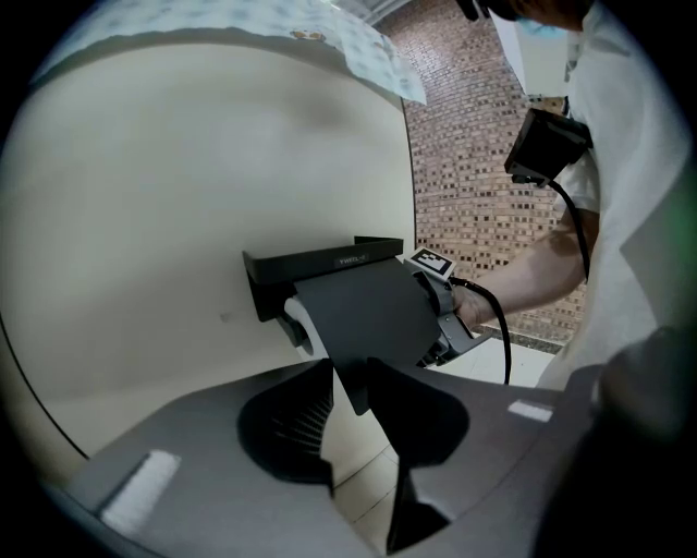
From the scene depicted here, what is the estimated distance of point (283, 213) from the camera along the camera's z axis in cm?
20.2

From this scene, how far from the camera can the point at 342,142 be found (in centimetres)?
23.7

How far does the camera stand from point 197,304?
15.1 cm

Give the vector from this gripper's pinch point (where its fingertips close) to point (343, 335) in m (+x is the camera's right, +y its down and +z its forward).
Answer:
(-0.012, -0.010, 0.011)

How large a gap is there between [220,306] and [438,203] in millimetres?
2041

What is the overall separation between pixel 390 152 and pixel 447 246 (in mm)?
1582

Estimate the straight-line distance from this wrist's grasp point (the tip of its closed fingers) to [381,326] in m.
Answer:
0.033

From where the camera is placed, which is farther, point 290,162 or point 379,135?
point 379,135

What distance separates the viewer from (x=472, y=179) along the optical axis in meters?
1.237

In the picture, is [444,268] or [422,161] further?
[422,161]

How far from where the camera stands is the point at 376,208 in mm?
309

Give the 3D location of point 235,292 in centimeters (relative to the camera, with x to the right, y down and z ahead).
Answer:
(-13.9, 1.9, 17.9)

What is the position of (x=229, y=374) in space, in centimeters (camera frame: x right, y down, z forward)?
(-16.7, 13.6, 18.0)

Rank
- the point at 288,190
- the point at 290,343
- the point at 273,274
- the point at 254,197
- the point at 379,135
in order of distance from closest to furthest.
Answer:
the point at 273,274
the point at 254,197
the point at 288,190
the point at 290,343
the point at 379,135

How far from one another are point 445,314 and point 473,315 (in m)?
0.071

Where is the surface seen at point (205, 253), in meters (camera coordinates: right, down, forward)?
(-0.163, -0.028, 0.151)

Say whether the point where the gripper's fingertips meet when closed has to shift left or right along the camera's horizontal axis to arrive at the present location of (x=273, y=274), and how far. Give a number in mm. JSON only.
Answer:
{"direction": "left", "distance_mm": 62}

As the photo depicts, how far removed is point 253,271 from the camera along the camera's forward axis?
0.112 meters

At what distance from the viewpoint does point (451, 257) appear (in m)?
1.558

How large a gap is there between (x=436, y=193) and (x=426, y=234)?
48.8cm

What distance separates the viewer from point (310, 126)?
0.651 feet

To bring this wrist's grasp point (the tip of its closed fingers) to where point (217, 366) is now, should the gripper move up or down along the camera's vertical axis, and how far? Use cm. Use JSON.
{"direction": "down", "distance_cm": 6.7}

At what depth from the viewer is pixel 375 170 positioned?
29.3 centimetres

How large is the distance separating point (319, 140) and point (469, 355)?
1.687 metres

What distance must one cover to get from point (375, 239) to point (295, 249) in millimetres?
116

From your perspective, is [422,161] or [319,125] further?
[422,161]

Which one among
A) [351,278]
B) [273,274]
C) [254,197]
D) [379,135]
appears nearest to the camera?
[273,274]
